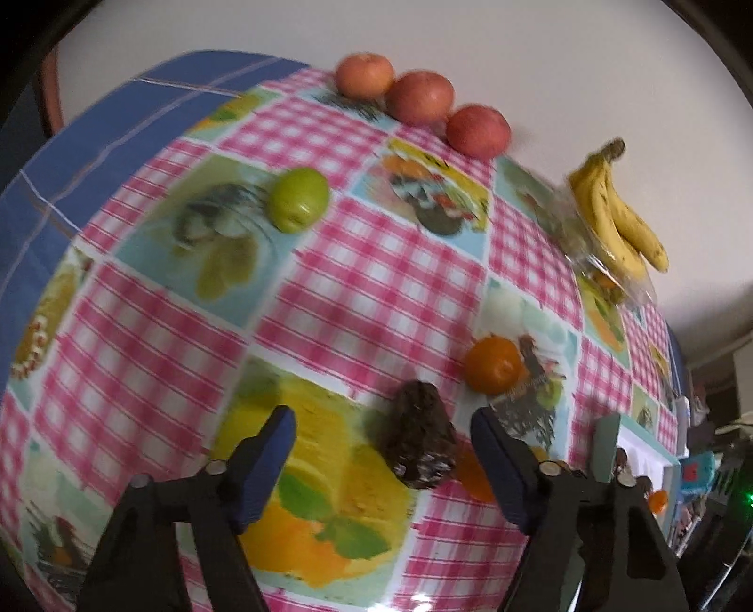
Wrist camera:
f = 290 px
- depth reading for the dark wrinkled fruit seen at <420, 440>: 5 inches
